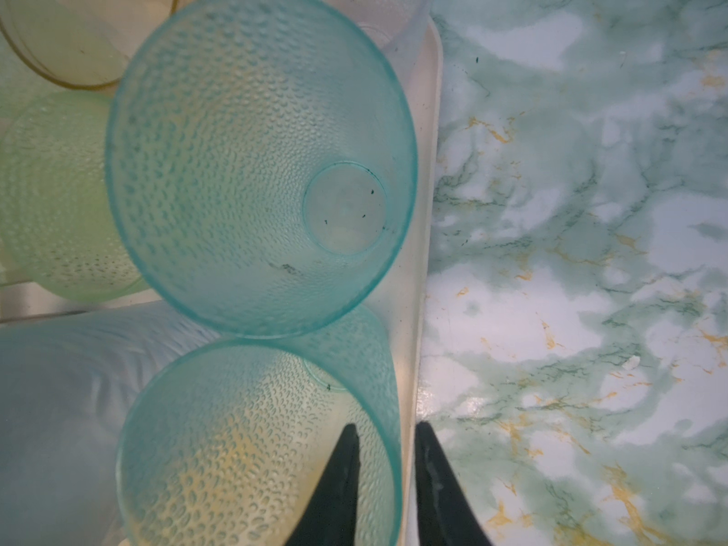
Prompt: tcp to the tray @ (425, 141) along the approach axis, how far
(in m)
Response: Looks like 0.128 meters.

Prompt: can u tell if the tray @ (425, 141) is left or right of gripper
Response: The tray @ (425, 141)? right.

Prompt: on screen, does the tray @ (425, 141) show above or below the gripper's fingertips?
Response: In the picture, the tray @ (425, 141) is above the gripper's fingertips.

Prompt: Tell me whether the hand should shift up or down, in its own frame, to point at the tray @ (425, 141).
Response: Shift up.

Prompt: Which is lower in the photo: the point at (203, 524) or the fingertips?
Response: The point at (203, 524) is lower in the photo.

